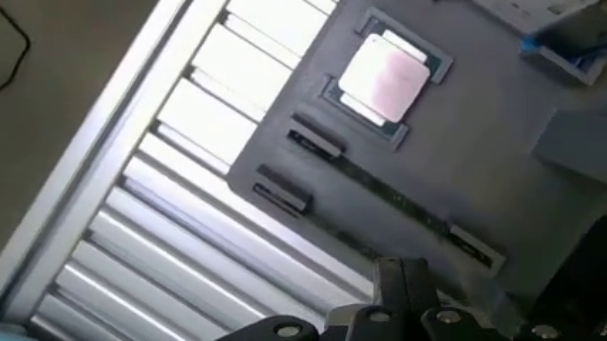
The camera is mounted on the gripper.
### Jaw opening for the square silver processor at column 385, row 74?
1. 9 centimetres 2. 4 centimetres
2

